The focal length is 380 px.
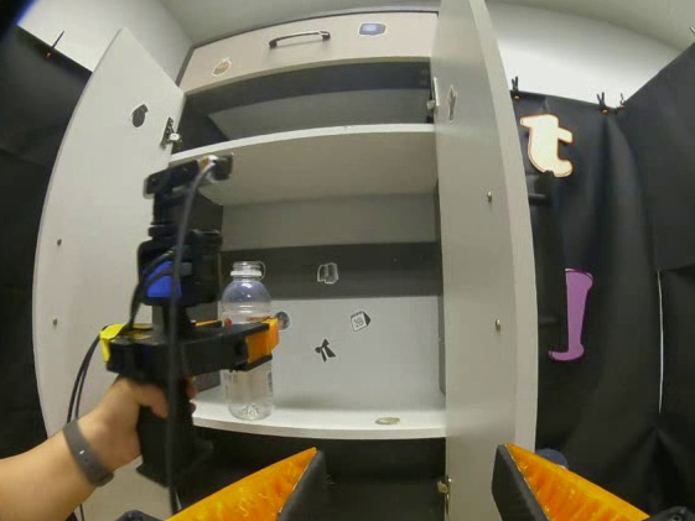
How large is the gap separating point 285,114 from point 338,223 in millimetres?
283

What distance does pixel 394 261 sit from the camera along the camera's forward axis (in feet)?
2.38

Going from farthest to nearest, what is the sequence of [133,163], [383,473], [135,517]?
[383,473] → [133,163] → [135,517]

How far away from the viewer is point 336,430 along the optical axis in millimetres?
424

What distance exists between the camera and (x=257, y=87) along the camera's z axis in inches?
22.39

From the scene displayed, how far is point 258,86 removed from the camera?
0.56m

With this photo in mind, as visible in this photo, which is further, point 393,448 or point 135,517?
point 393,448

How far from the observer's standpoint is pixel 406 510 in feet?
1.59

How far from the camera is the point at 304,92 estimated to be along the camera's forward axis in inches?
23.42

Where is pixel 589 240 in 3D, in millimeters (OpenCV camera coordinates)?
(634, -89, 850)

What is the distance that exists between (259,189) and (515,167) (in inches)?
23.06

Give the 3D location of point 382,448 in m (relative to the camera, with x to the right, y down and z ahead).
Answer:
(0.061, 0.427, 0.668)

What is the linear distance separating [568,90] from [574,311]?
83.9 centimetres

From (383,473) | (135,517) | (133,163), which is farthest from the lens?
(383,473)

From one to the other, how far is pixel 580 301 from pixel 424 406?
579 millimetres

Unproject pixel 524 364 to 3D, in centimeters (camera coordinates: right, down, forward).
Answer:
(9.9, 6.4, 18.6)

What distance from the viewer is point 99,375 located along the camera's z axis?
1.233 feet

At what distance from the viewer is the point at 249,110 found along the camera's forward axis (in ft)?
2.13

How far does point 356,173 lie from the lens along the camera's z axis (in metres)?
0.64

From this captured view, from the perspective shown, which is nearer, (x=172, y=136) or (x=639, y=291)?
(x=172, y=136)

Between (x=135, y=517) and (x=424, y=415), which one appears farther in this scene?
(x=424, y=415)

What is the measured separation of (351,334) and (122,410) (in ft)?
1.74

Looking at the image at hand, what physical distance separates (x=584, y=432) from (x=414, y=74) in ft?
3.44
